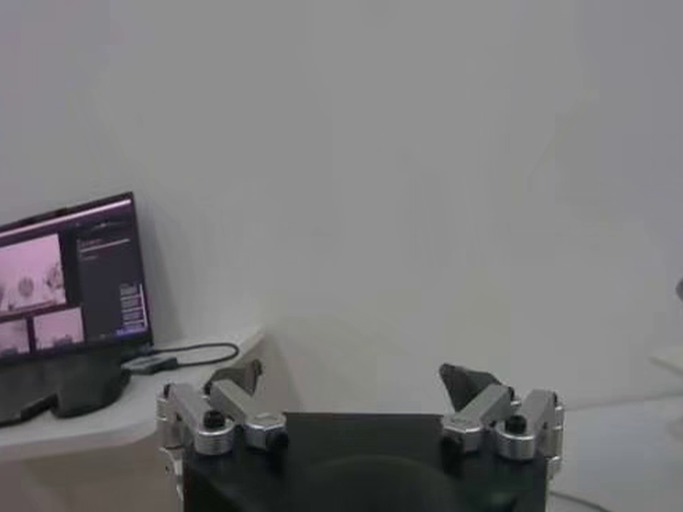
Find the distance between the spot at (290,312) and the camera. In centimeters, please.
73.6 centimeters

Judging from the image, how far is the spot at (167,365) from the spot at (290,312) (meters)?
0.214 meters

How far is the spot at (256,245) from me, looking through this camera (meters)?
0.740 meters

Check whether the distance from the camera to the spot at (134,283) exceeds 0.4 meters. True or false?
true

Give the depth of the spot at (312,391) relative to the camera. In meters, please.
0.739 meters

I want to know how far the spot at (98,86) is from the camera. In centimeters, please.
77.5 centimeters

